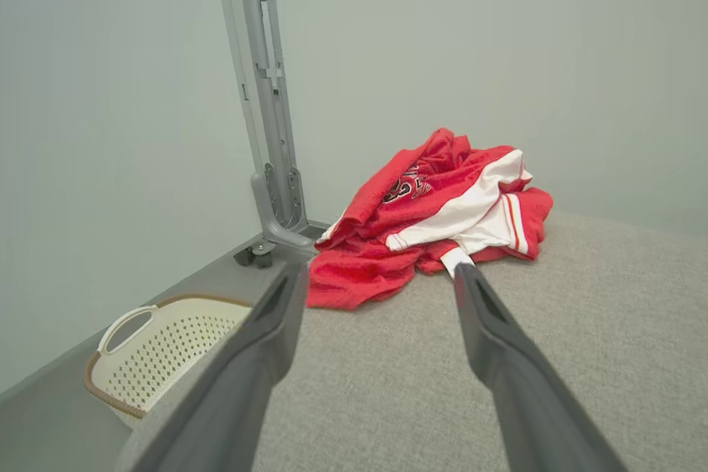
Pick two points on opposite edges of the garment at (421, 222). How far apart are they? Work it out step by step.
True span ≈ 12.7 cm
Endpoints: (402, 150), (435, 271)
Span in the image = sqrt((435 - 402)^2 + (271 - 150)^2) = 125 px
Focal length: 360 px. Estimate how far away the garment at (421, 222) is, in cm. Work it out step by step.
Depth = focal length * true span / span in the image = 360 * 12.7 / 125 = 36.6 cm
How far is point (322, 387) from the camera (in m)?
0.251
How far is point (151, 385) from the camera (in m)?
0.652
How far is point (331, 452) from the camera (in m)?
0.215
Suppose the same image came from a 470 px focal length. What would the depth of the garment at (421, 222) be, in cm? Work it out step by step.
Depth = focal length * true span / span in the image = 470 * 12.7 / 125 = 47.8 cm
